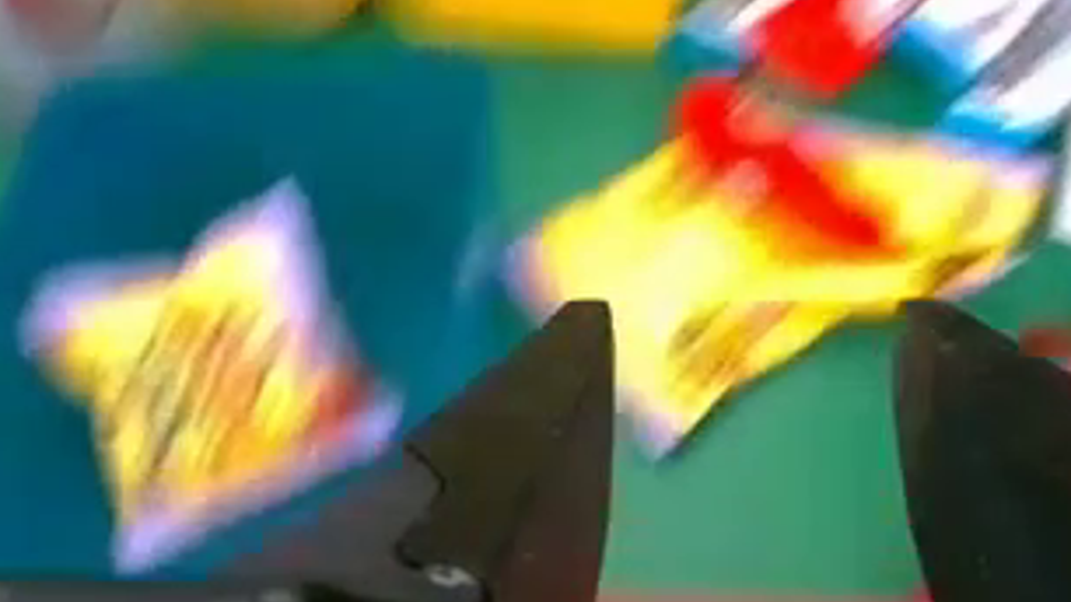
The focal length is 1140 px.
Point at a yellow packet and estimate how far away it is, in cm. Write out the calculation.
Pixel: (197, 351)
Opposite edges: (154, 264), (267, 505)
Size in pixels = sqrt((267 - 154)^2 + (505 - 264)^2) = 266 px
True size: about 7.1 cm
Distance from the camera = focal length * true size / size in pixels = 1140 * 7.1 / 266 = 30.4 cm
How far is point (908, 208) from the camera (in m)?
0.328
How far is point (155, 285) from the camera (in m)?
0.295
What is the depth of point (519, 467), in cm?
7.1
